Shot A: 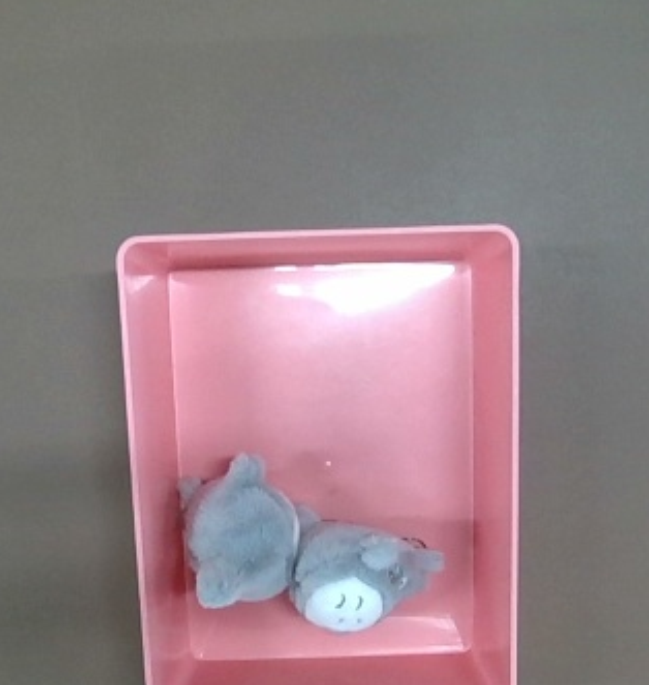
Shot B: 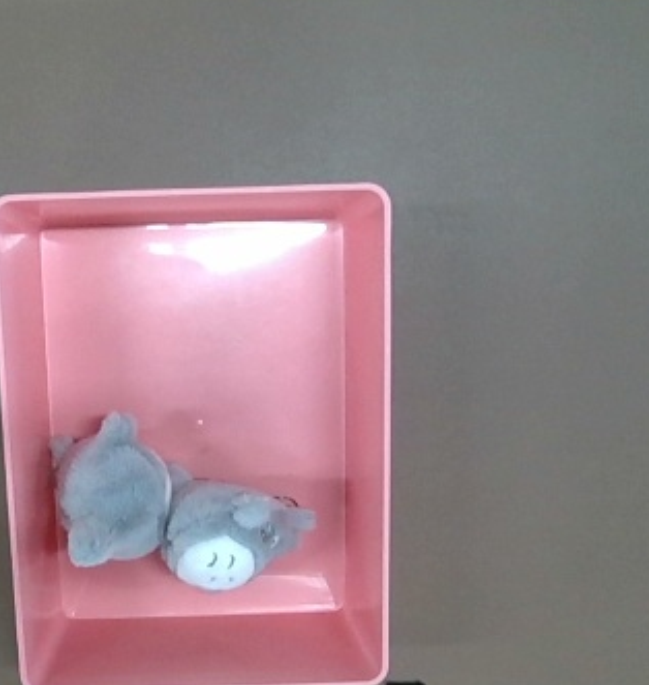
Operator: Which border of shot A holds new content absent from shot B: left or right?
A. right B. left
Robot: B.
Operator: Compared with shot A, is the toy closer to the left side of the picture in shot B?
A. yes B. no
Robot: A.
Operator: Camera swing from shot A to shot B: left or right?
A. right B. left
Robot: A.
